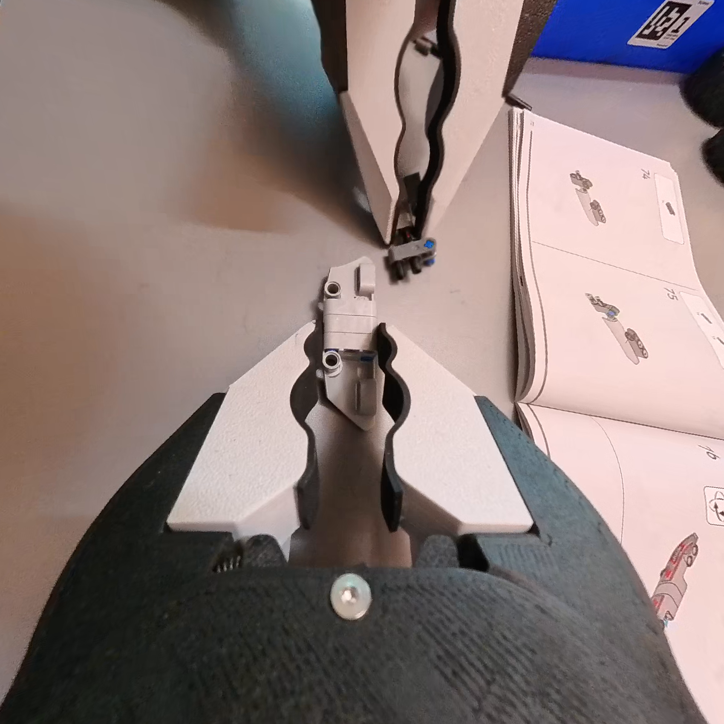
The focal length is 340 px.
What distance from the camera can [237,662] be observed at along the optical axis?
0.142 feet

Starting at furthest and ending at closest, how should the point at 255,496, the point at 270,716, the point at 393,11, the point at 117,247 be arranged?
the point at 117,247
the point at 393,11
the point at 255,496
the point at 270,716

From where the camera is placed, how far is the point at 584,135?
0.778 feet

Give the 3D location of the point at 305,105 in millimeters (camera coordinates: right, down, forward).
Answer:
(-32, -143, 189)

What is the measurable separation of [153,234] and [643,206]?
0.962ft

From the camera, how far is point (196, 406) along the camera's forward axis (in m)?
0.14

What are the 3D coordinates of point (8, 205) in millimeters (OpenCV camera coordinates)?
(-148, -65, 137)

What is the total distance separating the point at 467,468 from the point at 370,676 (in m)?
0.04

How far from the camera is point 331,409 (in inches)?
5.81

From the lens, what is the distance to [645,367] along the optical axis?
17.7 centimetres

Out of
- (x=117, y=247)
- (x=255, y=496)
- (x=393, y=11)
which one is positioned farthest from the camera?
(x=117, y=247)

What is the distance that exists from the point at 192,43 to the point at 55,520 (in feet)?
0.78

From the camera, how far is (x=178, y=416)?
13.2cm

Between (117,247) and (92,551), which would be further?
(117,247)

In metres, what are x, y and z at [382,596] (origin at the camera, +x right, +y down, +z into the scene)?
(0.003, 0.034, 0.050)

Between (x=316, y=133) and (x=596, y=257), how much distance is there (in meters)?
0.18

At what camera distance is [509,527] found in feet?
0.21

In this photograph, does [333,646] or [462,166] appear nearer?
[333,646]

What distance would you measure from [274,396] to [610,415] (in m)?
0.17

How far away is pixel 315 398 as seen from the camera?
4.38 inches

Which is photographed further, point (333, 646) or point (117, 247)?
point (117, 247)

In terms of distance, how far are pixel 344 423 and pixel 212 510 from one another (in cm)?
8.6

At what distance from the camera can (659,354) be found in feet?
0.60
